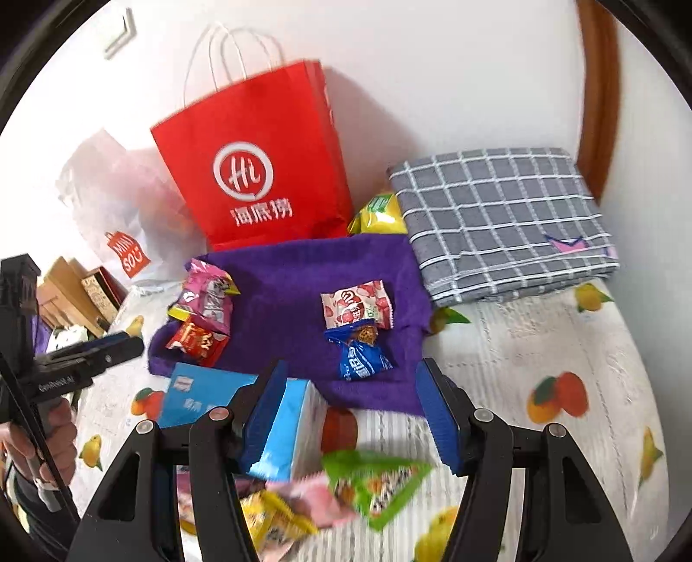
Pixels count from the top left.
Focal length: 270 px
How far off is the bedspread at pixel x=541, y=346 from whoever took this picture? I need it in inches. Roughly 9.1 inches from the viewpoint.
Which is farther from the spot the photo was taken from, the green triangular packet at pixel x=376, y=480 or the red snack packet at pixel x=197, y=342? The red snack packet is farther.
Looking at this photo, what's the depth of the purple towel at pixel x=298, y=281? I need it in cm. Around 35.7 centimeters.
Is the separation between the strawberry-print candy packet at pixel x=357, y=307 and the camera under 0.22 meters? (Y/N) N
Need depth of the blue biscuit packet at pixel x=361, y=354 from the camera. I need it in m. 0.247 meters from the camera.
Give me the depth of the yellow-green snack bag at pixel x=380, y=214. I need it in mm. The yellow-green snack bag at pixel x=380, y=214 sits about 356 millimeters away.
